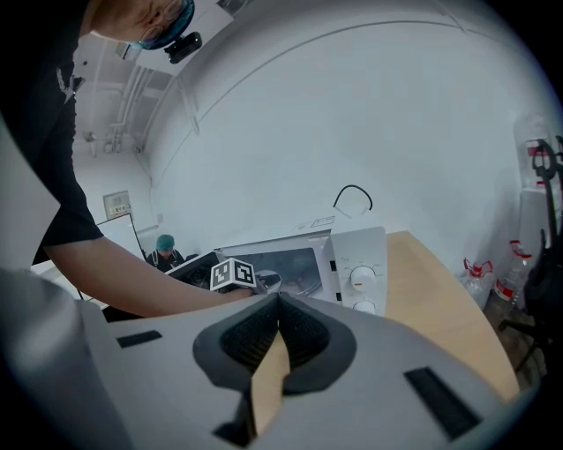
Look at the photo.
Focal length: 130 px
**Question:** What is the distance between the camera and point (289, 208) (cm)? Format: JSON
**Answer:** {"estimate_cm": 80.7}

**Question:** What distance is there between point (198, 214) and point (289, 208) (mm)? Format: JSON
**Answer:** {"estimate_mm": 987}

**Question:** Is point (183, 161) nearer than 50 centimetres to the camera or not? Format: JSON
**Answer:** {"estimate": false}

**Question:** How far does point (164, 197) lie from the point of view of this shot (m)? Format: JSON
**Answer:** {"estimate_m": 1.538}

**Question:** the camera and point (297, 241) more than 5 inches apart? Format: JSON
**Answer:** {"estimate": true}

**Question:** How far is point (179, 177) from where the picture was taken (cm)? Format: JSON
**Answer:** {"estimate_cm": 124.4}

